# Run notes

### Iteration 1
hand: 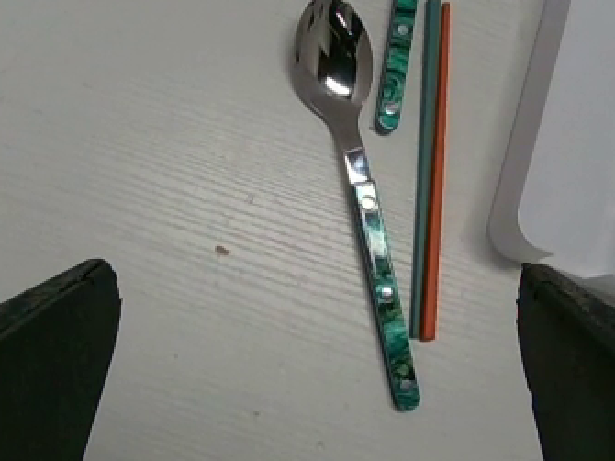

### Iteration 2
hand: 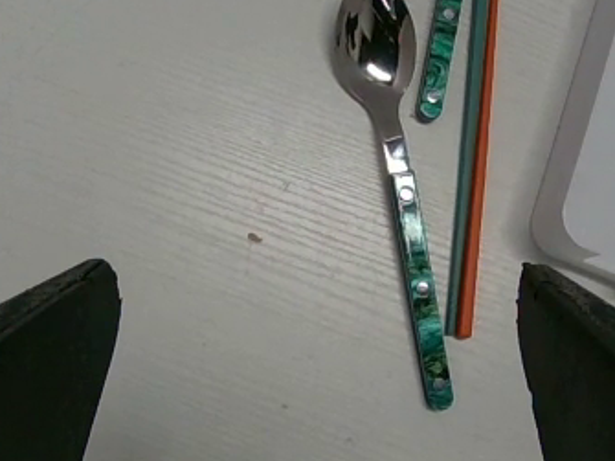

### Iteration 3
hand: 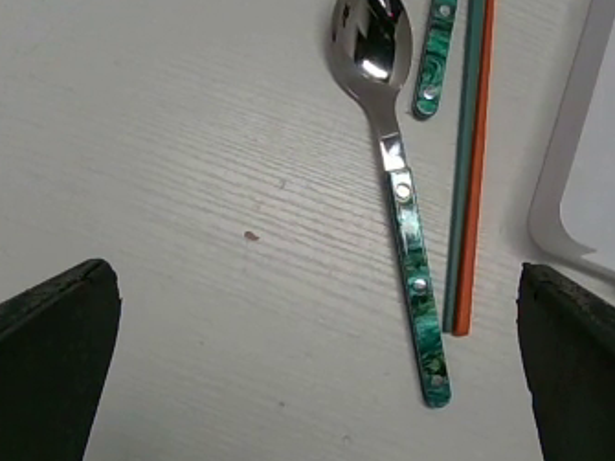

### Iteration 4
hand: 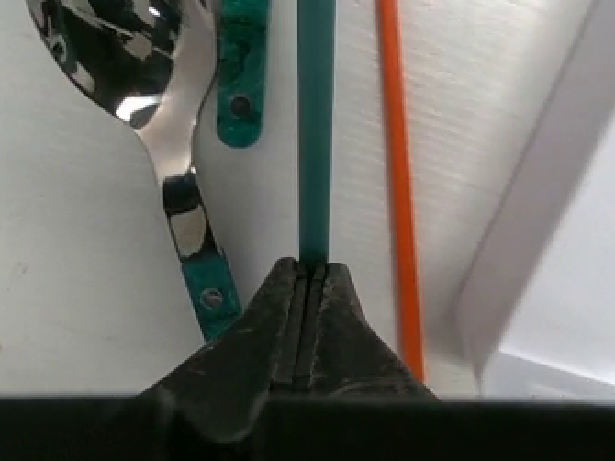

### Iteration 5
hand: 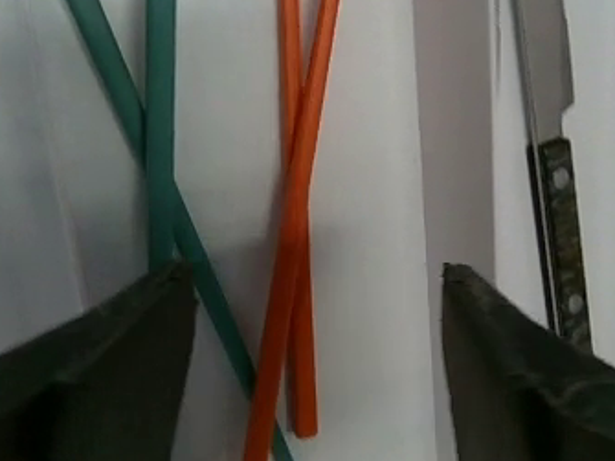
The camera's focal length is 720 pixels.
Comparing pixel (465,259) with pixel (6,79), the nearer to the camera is pixel (6,79).
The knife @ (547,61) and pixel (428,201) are 58 mm apart.
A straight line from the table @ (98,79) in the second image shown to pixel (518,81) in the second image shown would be 216 mm long.
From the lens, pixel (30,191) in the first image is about 347 mm away.
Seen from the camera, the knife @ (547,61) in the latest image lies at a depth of 218 mm.
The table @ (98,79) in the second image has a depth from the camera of 349 mm.
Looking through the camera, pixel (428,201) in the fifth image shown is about 213 mm away.
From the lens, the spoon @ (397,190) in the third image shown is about 354 mm away.
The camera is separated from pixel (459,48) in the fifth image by 180 mm.
